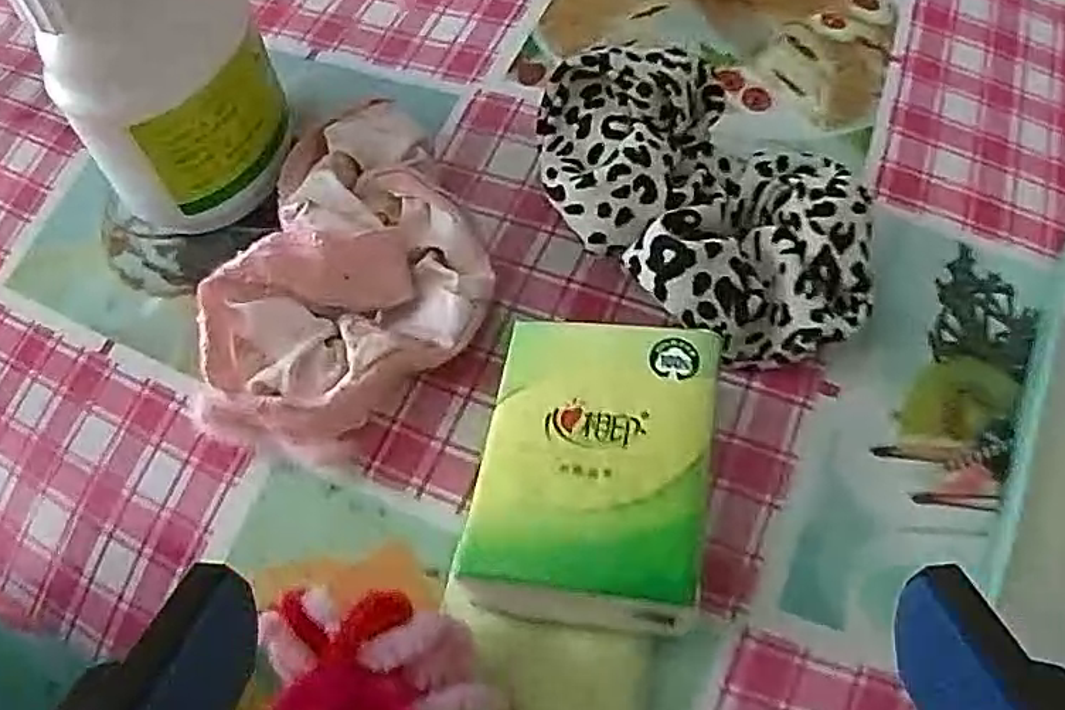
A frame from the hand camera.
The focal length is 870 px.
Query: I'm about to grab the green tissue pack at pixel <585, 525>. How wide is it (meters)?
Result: 0.045 m.
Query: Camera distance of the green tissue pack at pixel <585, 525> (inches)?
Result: 6.4 in.
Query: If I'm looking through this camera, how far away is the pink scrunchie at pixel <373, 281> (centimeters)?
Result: 19.6 cm.
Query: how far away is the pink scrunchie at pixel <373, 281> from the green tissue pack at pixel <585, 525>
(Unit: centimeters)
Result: 7.7 cm.
